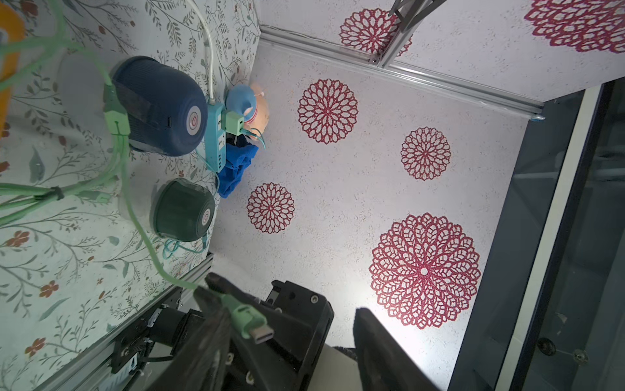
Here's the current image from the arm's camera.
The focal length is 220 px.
<question>Adding atmospheric haze in post, where far objects fade toward gray, which of the navy blue grinder located at <159, 104> or the dark green grinder located at <182, 209> would keep more of its original color?</question>
<answer>the navy blue grinder</answer>
<question>Cropping slivers off the image's lower edge, which object is lost sooner, the dark green grinder located at <182, 209> or the navy blue grinder located at <159, 104>?</question>
<answer>the dark green grinder</answer>
<question>Does the right side of the frame lie nearer to the dark green grinder located at <182, 209> than the left side does?</question>
<answer>no</answer>
<question>Starting a slow upward pan at the bottom of the picture, which would a viewer see before the other: the navy blue grinder located at <159, 104> or the dark green grinder located at <182, 209>?</question>
<answer>the dark green grinder</answer>
<question>After spinning the image half a turn, is the dark green grinder located at <182, 209> on the left-hand side?</question>
<answer>no</answer>
<question>Would cropping away the right half of this picture keep the navy blue grinder located at <159, 104> in view?</question>
<answer>yes</answer>
